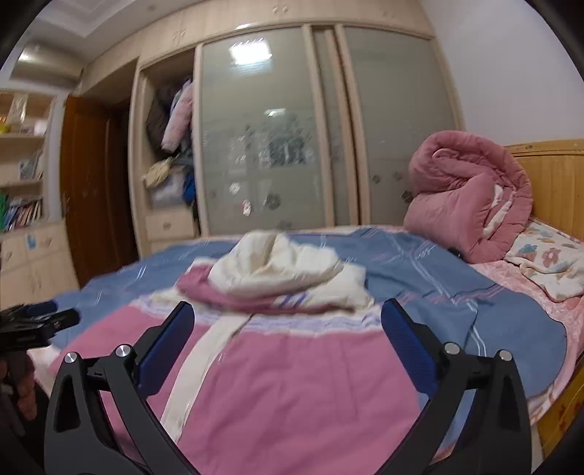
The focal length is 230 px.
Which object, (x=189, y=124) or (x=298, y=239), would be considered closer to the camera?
(x=298, y=239)

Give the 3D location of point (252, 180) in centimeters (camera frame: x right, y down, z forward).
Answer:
(-22.1, -35.1, 131.3)

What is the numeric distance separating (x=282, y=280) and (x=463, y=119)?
166.9 centimetres

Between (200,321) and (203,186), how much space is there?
3.716 ft

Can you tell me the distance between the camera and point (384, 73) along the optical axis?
3.589ft

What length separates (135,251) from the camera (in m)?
2.292

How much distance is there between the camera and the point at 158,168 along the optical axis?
4.509ft

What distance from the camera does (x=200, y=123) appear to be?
4.084ft

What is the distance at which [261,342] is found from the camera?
31.4 cm

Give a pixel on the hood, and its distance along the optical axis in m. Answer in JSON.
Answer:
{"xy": [277, 267], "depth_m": 0.428}

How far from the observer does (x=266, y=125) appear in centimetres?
123.5

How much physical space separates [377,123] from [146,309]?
1.448 meters

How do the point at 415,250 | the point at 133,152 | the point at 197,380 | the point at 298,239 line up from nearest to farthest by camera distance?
the point at 197,380 → the point at 415,250 → the point at 298,239 → the point at 133,152

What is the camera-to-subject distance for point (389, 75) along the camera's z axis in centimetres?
109.4

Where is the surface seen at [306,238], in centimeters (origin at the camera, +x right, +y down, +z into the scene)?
(8.2, -0.1, 108.7)

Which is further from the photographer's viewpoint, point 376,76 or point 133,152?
point 133,152

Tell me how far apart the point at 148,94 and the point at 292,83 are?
123.0 centimetres

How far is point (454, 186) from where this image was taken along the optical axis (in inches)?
28.90
